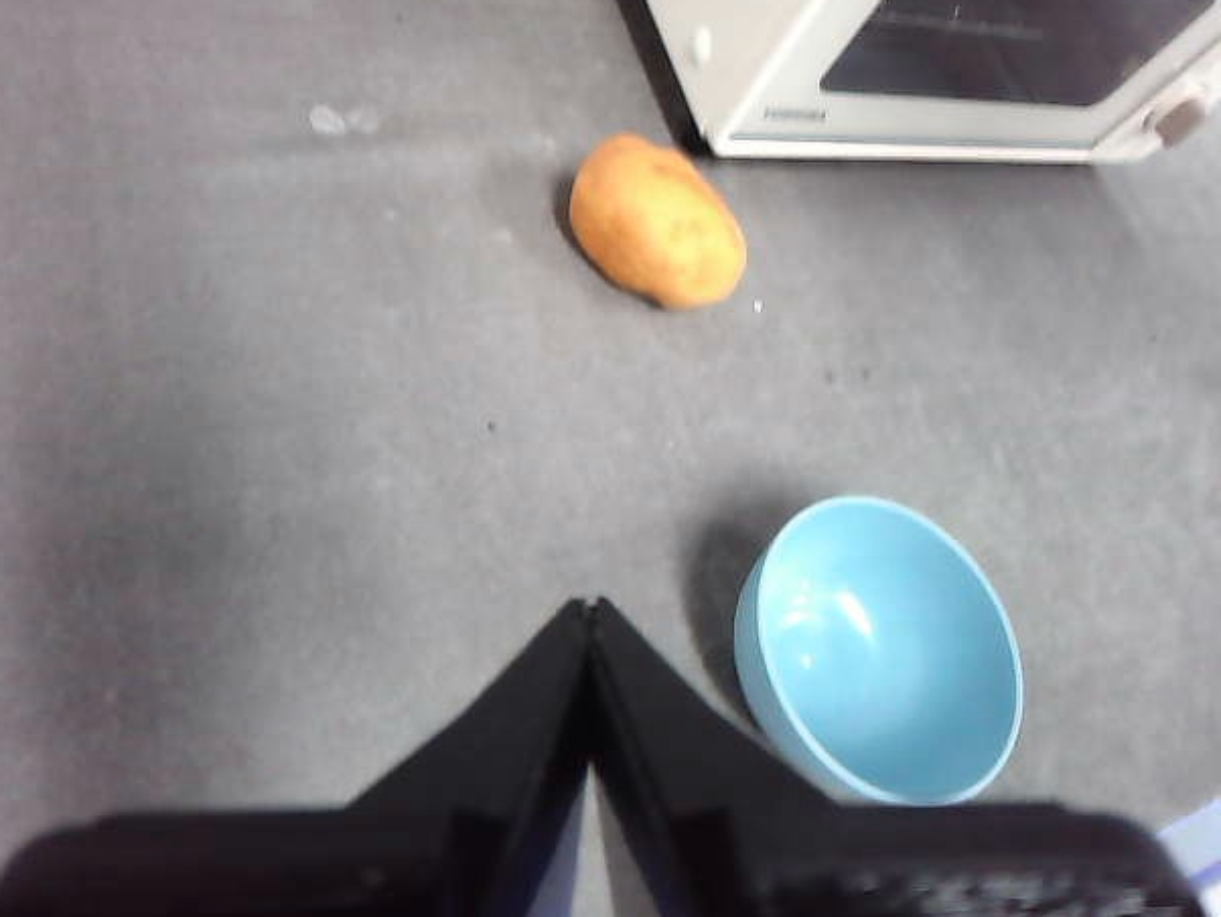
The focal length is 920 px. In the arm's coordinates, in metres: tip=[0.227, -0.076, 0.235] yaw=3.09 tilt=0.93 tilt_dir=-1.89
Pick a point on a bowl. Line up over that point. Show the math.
Bowl: at (877, 650)
Spot straight below the gripper: (365, 857)
Offset right in the image ≈ 0.213 m
Offset up in the image ≈ 0.089 m
Image right, in the arm's axes = (cos(yaw), sin(yaw)) = (cos(3.09), sin(3.09)) = (-0.999, 0.052)
Image up, in the arm's axes = (-sin(yaw), cos(yaw)) = (-0.052, -0.999)
Move = offset right · image right + offset up · image up = 0.213 · (-0.999, 0.052) + 0.089 · (-0.052, -0.999) = (-0.217, -0.078) m
Goal = tip + move = (0.227, -0.076) + (-0.217, -0.078) = (0.010, -0.154) m
Length of the move = √((-0.217)² + (-0.078)²) = 0.231 m
Lined up before the move (within 0.02 m)? 0.231 ≥ 0.02, so no
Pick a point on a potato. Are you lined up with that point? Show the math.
Potato: at (656, 228)
Spot straight below the gripper: (365, 857)
Offset right in the image ≈ 0.094 m
Offset up in the image ≈ 0.260 m
Image right, in the arm's axes = (cos(yaw), sin(yaw)) = (cos(3.09), sin(3.09)) = (-0.999, 0.052)
Image up, in the arm's axes = (-sin(yaw), cos(yaw)) = (-0.052, -0.999)
Move = offset right · image right + offset up · image up = 0.094 · (-0.999, 0.052) + 0.260 · (-0.052, -0.999) = (-0.107, -0.255) m
Goal = tip + move = (0.227, -0.076) + (-0.107, -0.255) = (0.120, -0.331) m
Length of the move = √((-0.107)² + (-0.255)²) = 0.277 m
Lined up (within 0.02 m)? 0.277 ≥ 0.02, so no
